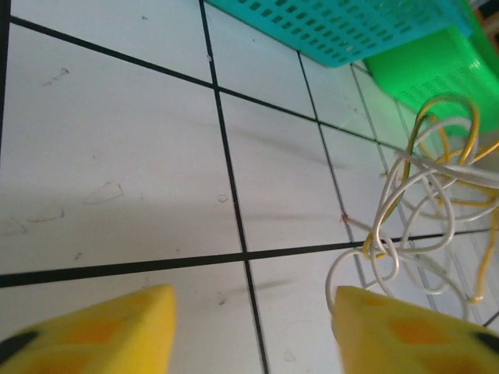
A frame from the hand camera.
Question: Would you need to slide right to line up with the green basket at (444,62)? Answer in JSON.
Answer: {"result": true}

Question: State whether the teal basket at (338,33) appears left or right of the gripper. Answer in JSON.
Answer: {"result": "right"}

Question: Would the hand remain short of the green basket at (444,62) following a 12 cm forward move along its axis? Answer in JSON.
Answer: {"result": true}

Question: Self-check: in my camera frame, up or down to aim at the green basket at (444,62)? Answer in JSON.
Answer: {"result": "up"}

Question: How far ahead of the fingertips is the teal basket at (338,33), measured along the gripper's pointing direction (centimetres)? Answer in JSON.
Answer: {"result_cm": 19.7}

